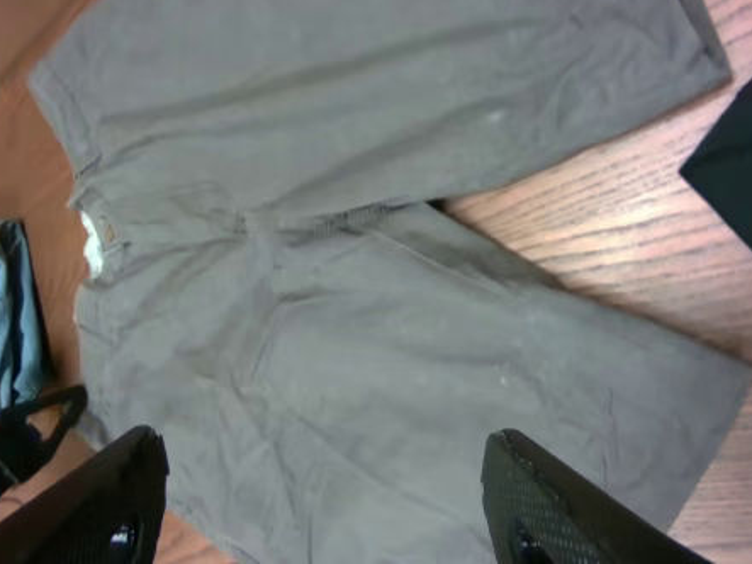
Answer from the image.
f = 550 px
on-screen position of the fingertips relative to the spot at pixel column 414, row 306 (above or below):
Below
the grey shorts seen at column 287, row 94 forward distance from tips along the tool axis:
33.9 cm
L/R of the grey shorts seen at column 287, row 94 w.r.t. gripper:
Left
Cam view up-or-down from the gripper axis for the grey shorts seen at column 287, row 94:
Up
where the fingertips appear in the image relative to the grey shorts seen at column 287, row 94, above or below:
Below
